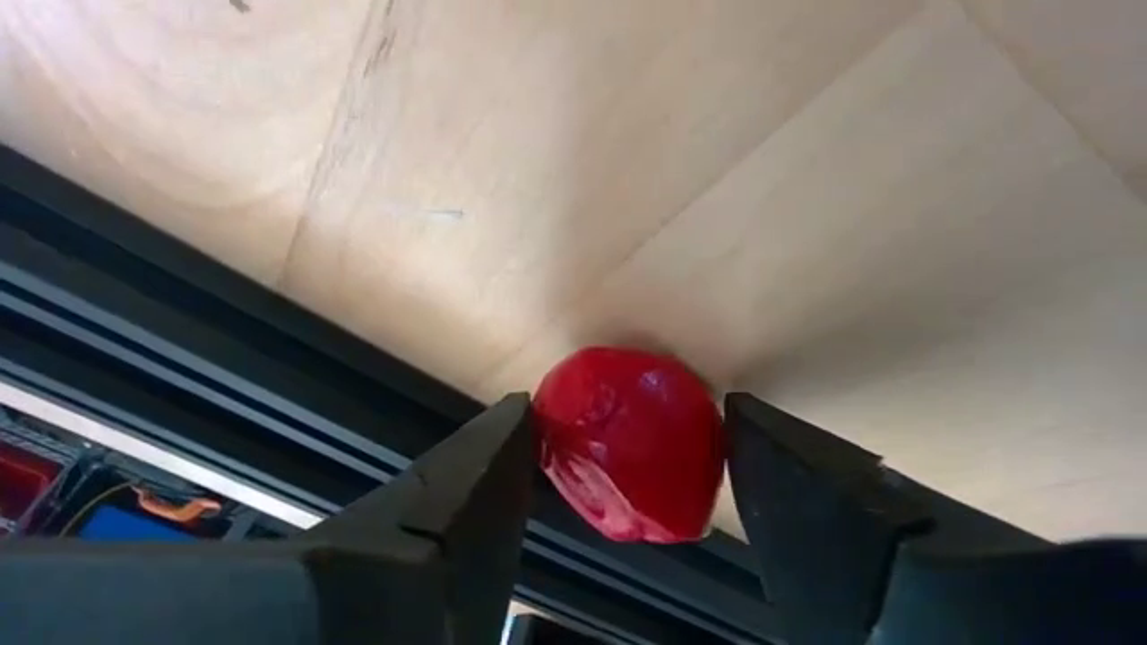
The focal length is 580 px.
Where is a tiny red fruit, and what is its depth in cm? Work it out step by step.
Position in the image: (628, 441)
Opposite edges: (628, 348), (628, 540)
Span in the image = 540 − 348 = 192 px
True span ≈ 3.5 cm
Depth = focal length × true span / span in the image = 580 × 3.5 / 192 = 10.6 cm
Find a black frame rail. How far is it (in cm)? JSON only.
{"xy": [217, 341], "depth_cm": 11.5}
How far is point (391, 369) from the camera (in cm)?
13.2
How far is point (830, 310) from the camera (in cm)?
9.5
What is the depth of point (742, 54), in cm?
6.7
